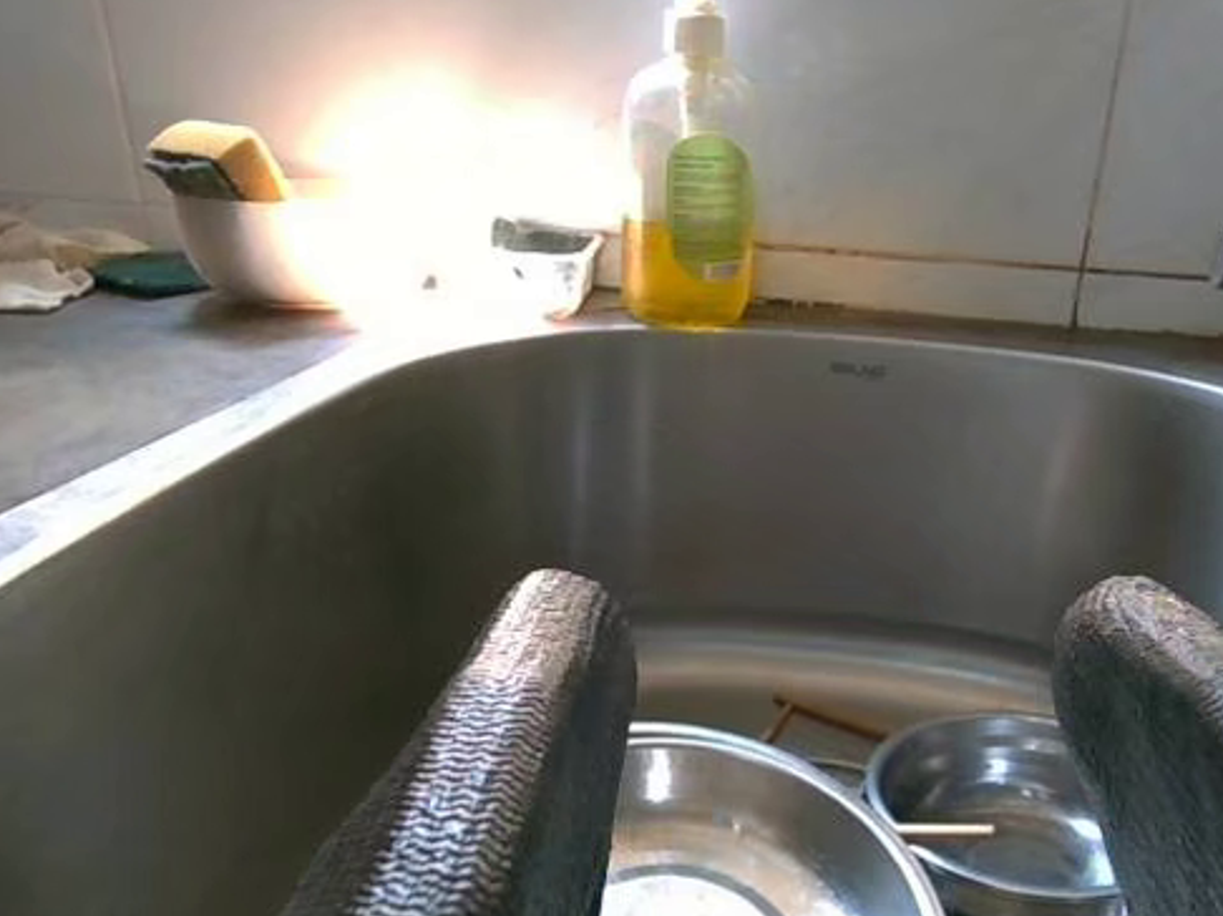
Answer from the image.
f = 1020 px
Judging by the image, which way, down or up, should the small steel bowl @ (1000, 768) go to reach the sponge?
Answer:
up
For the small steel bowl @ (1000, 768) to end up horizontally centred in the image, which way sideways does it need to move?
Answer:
left
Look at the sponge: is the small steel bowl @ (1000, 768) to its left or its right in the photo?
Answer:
right
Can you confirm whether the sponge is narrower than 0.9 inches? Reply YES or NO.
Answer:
NO.
